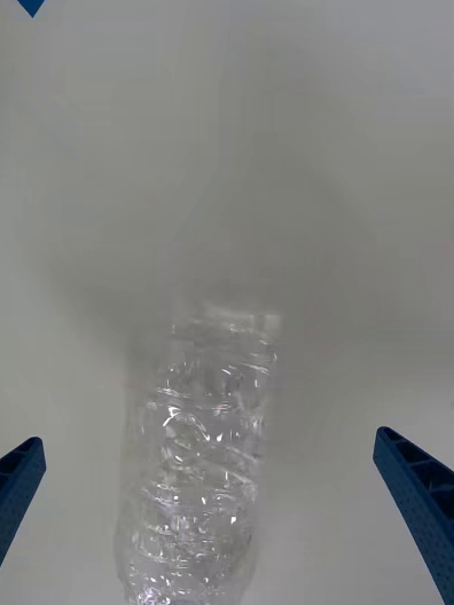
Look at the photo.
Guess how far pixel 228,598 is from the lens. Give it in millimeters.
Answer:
It's about 213 mm away.
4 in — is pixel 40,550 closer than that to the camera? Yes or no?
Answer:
no
